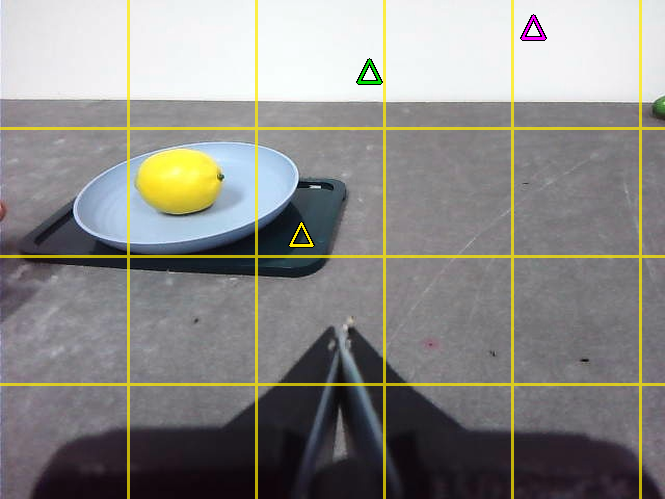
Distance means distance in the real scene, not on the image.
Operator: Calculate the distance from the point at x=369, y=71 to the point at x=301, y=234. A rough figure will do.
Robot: 42 centimeters
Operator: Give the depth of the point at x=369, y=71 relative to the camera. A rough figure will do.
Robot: 72 centimeters
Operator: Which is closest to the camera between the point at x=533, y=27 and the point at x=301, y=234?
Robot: the point at x=301, y=234
